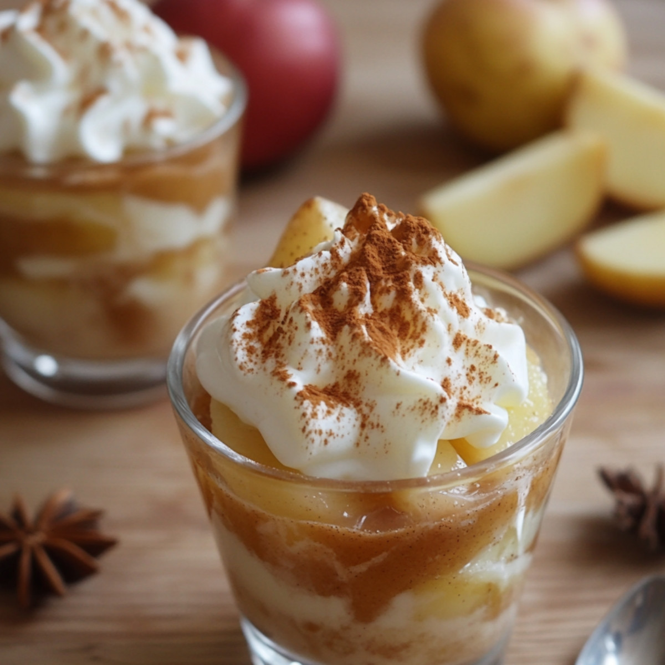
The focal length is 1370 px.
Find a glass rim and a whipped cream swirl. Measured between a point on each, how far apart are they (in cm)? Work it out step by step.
Glass rim: at (389, 484), depth ≈ 23.1 cm
Whipped cream swirl: at (367, 353), depth ≈ 24.2 cm
Offset across the image ≈ 2.2 cm
Depth offset = 24.2 − 23.1 = 1.1 cm
Straight-line distance = √(offset across the image² + depth offset²) = √(2.2² + 1.1²) = 2.5 cm
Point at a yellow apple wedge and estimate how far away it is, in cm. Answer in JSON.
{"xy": [521, 200], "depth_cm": 43.8}
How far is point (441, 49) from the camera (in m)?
0.477
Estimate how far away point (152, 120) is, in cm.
35.2
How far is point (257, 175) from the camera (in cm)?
48.6
